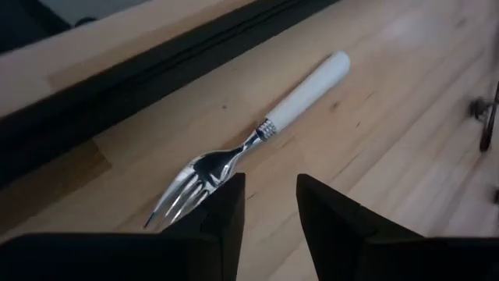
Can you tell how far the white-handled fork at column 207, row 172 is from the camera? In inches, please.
5 inches
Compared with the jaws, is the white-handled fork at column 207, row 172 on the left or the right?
left
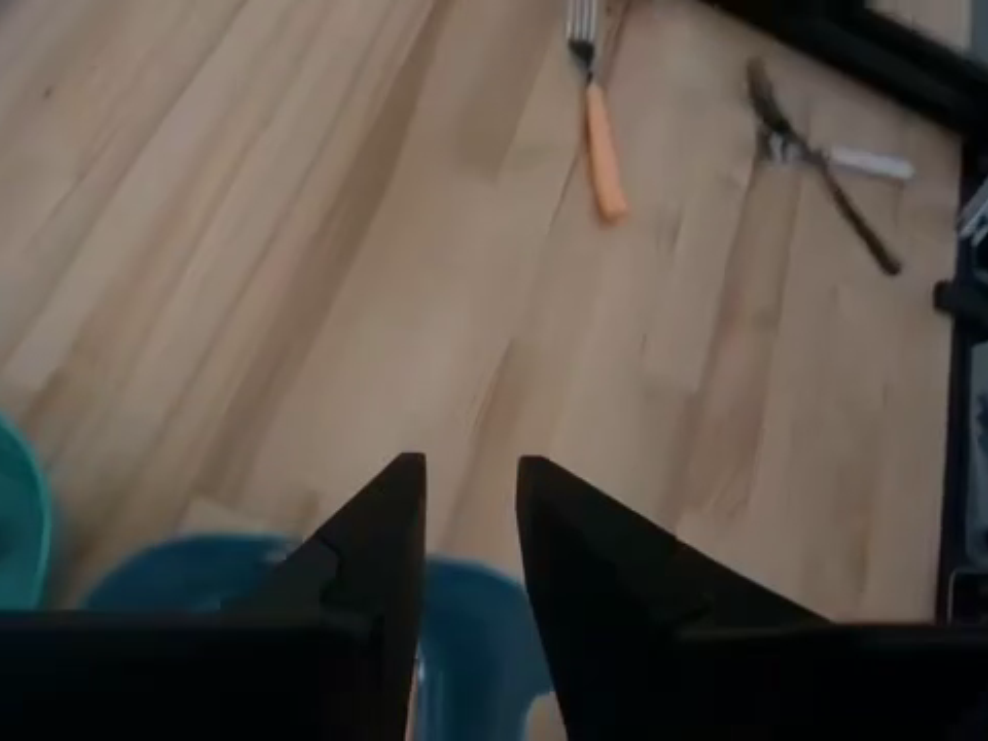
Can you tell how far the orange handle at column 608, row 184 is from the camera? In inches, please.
19 inches
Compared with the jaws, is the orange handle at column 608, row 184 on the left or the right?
right
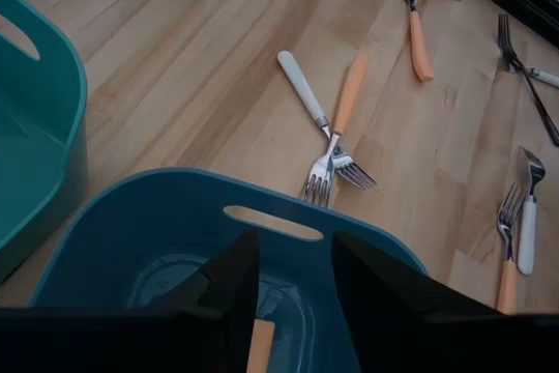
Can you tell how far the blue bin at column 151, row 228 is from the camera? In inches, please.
8 inches
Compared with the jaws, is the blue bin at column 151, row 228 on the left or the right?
left
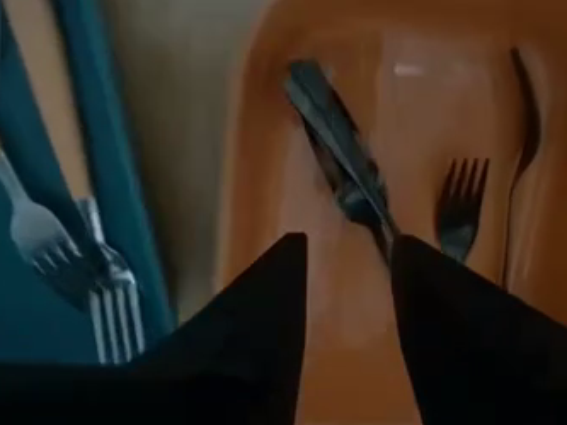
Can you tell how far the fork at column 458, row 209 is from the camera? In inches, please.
12 inches
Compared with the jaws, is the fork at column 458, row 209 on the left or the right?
right
